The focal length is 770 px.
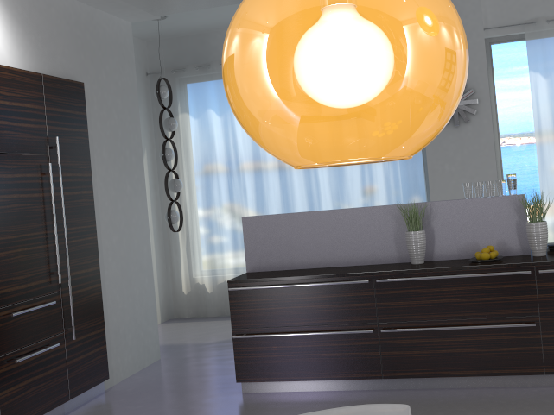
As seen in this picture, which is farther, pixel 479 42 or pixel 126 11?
pixel 479 42

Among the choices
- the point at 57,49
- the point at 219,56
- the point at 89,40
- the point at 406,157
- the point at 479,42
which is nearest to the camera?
the point at 406,157

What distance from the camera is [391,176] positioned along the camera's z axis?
28.8ft

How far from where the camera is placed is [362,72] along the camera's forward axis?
94 centimetres

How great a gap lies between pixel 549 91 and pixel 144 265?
4691 mm

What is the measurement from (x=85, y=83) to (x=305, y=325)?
271cm

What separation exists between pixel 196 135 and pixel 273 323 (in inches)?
165

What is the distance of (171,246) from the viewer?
959 centimetres

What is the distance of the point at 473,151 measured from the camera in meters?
8.45

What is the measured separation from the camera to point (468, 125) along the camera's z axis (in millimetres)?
8445

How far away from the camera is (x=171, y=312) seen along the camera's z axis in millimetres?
9682

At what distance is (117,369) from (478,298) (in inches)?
121

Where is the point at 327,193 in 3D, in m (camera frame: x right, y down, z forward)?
(0.59, -0.16, 8.97)

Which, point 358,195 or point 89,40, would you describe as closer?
point 89,40

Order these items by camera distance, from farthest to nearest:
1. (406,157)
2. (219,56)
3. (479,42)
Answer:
(219,56) > (479,42) > (406,157)

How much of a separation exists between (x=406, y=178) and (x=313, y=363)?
144 inches

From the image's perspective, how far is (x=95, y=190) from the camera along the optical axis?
638 centimetres

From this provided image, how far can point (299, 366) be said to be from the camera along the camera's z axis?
5.63 m

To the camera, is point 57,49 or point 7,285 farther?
point 57,49

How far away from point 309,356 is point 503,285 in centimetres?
147

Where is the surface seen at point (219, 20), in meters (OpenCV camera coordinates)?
(-0.67, -2.16, 8.76)

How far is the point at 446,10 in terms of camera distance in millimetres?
1004

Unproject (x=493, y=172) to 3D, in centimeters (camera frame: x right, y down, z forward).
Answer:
(239, -38, 840)
